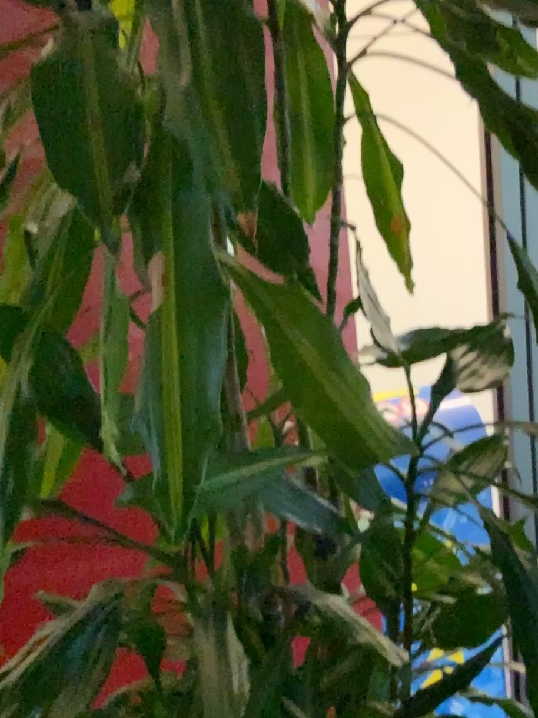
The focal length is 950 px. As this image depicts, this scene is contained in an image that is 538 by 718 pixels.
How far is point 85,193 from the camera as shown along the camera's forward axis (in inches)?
23.0

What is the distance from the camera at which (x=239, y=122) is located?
1.81 ft

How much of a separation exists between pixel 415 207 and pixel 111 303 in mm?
3246

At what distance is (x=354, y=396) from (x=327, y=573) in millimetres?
435

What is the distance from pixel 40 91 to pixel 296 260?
11.6 inches

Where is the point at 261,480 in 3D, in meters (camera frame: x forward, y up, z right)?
(0.83, -0.11, -0.01)

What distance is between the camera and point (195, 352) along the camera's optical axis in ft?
1.64

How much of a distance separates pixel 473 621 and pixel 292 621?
0.63 ft

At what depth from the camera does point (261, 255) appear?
2.66 feet

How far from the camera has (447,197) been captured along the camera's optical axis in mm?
3873

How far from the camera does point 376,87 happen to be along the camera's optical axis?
3572mm

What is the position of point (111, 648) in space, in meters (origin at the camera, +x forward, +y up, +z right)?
(0.79, -0.24, -0.13)

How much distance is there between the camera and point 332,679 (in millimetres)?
958

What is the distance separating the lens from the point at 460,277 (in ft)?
13.0

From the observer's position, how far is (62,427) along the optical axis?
1.05m

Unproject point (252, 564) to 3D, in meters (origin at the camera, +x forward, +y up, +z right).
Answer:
(0.88, -0.19, -0.02)

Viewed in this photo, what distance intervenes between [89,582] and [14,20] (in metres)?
0.92
